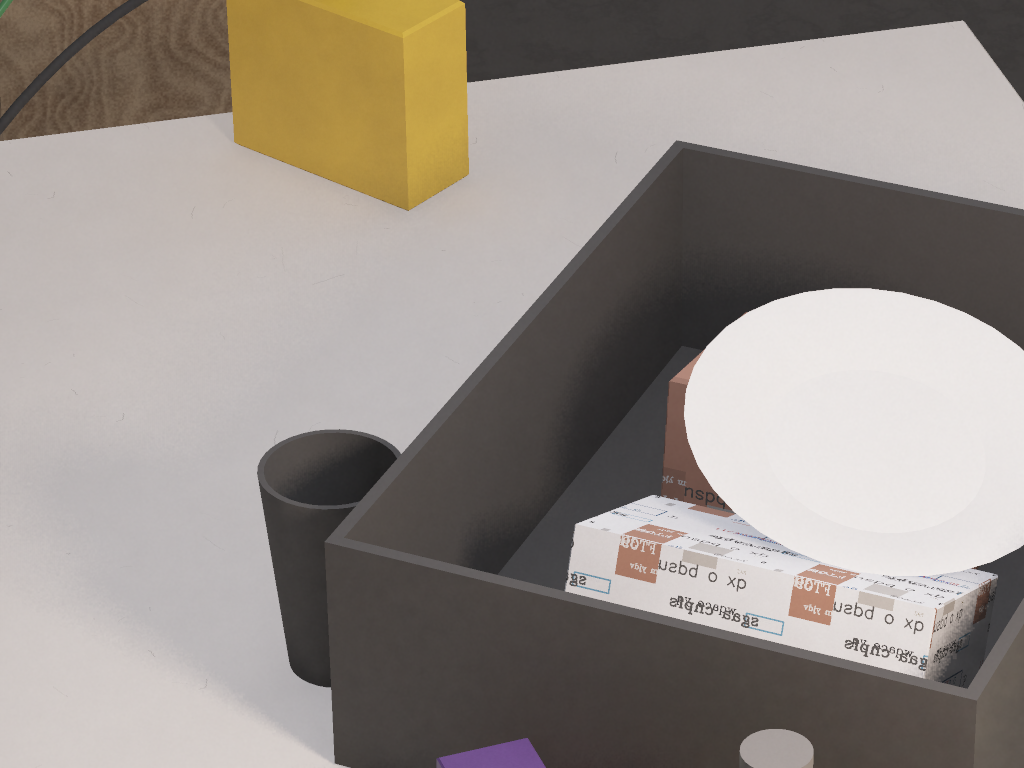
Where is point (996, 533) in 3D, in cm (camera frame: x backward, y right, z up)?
(-194.9, 21.9, -6.7)

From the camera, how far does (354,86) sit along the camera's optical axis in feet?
7.759

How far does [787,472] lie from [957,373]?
0.347ft

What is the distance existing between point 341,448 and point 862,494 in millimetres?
241

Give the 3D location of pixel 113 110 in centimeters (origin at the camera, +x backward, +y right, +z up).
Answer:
(-331.7, -30.6, 21.0)

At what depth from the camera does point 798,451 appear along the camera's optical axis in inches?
78.25

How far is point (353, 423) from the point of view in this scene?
219.6 centimetres

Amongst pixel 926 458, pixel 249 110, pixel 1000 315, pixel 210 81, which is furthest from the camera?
pixel 210 81

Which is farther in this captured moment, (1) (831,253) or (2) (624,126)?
(2) (624,126)

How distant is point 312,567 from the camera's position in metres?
1.957

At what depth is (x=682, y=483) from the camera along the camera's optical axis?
6.844 ft

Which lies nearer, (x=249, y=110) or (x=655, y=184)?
(x=655, y=184)

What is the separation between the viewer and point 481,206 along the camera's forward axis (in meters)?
2.386

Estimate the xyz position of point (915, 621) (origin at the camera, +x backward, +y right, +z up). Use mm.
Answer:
(-1872, 175, -103)

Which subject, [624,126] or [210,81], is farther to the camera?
[210,81]

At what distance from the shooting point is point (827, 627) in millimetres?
1888

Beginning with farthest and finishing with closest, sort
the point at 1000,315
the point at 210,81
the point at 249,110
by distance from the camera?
1. the point at 210,81
2. the point at 249,110
3. the point at 1000,315

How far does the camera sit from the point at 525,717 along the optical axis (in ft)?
6.188

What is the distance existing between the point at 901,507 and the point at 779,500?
5.7 centimetres

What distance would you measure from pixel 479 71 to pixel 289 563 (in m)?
1.929

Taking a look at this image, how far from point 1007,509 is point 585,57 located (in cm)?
195.1

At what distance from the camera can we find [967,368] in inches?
79.75

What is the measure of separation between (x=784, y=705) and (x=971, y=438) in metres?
0.235
